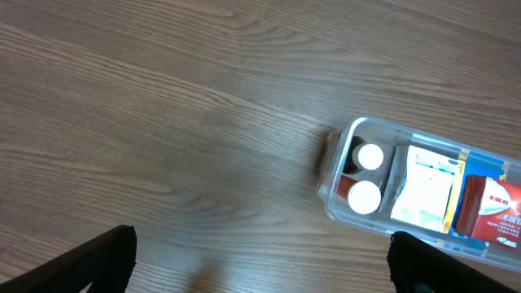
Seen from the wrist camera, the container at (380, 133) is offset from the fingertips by 18.8 cm right.
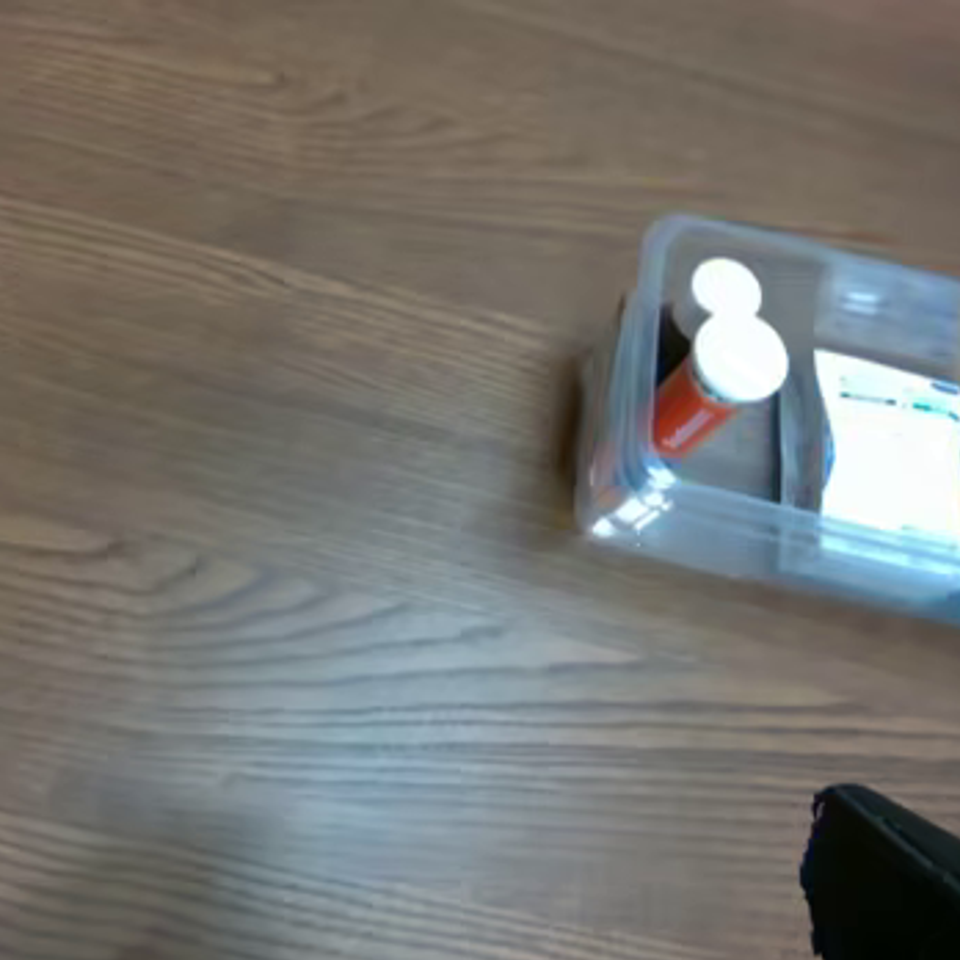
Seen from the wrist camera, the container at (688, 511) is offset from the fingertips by 12.8 cm right.
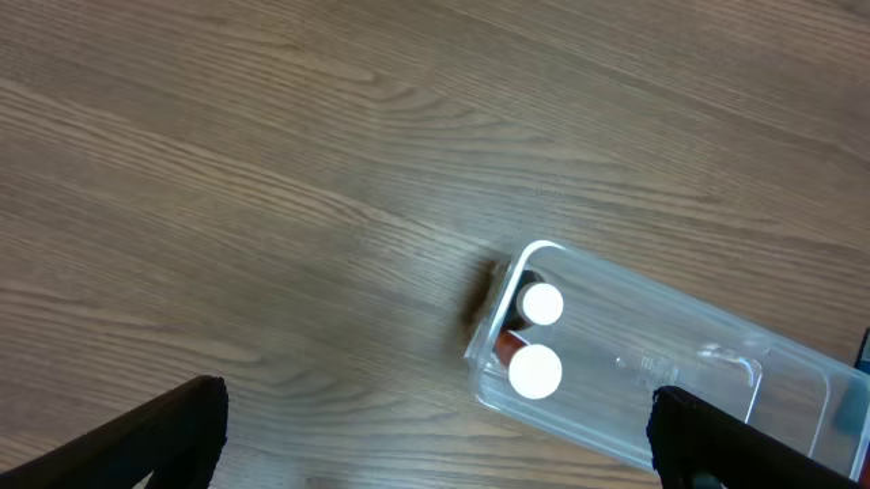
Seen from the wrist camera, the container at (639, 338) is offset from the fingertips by 20.1 cm right.
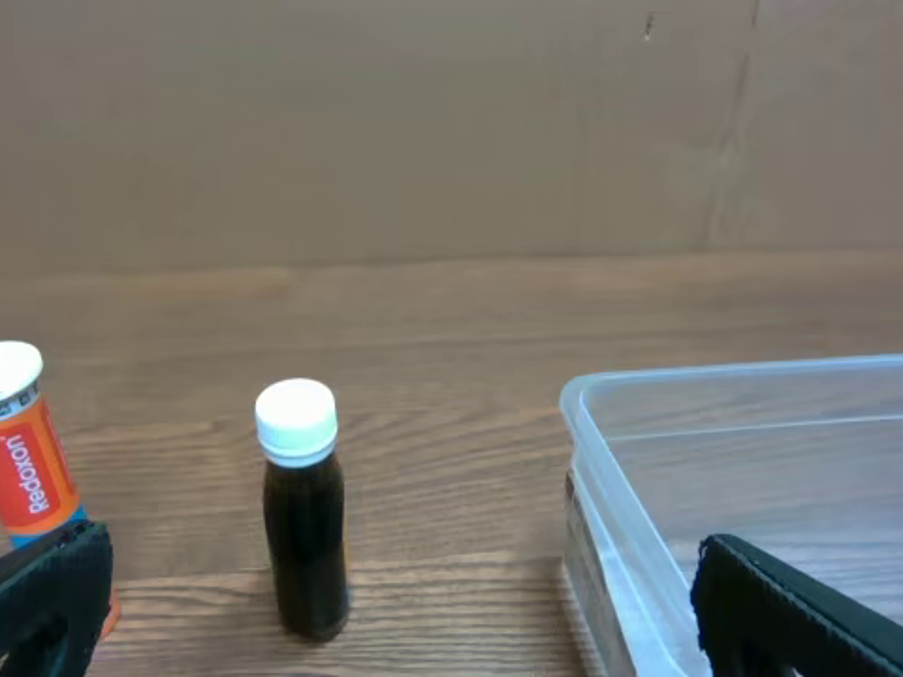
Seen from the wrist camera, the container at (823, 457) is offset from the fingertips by 20.7 cm right.
